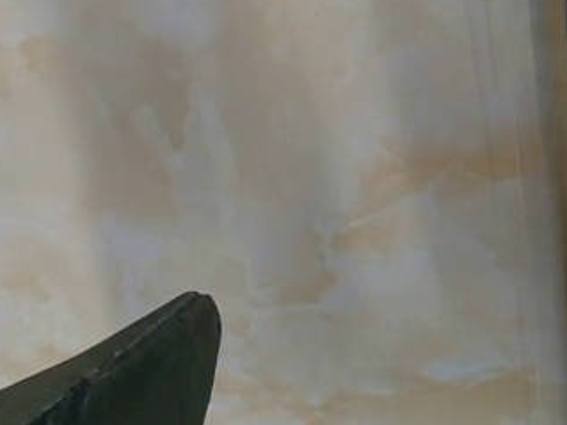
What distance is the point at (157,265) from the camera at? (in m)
about 0.178 m
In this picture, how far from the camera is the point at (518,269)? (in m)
about 0.151 m
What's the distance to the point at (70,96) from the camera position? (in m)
about 0.175 m
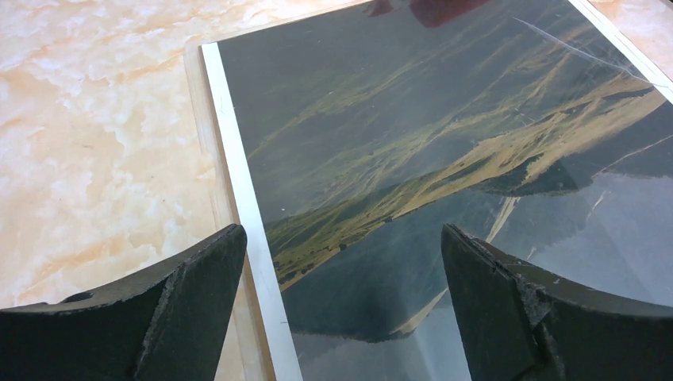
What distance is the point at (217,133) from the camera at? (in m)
about 0.233 m
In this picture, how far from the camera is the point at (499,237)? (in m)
about 0.188 m
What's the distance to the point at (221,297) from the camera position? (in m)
about 0.120 m
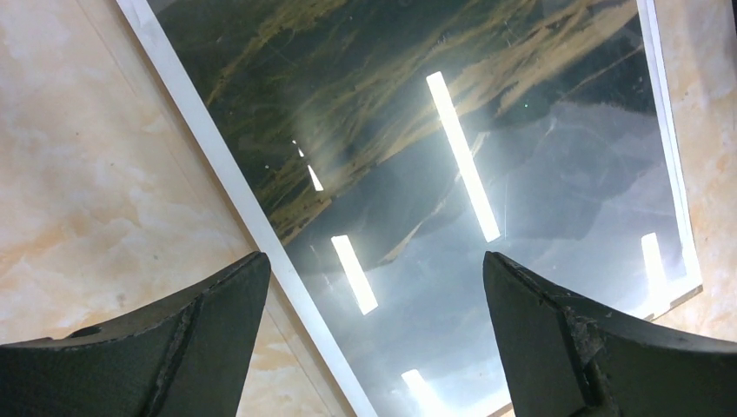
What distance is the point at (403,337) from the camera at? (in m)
about 0.255 m
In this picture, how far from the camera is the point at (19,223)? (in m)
about 0.188 m
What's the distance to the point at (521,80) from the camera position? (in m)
about 0.236 m
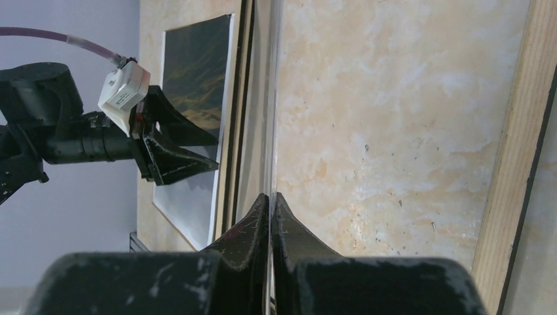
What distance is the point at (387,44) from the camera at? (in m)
about 0.242 m
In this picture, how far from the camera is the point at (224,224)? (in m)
about 0.445 m
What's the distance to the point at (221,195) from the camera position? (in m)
about 0.448 m
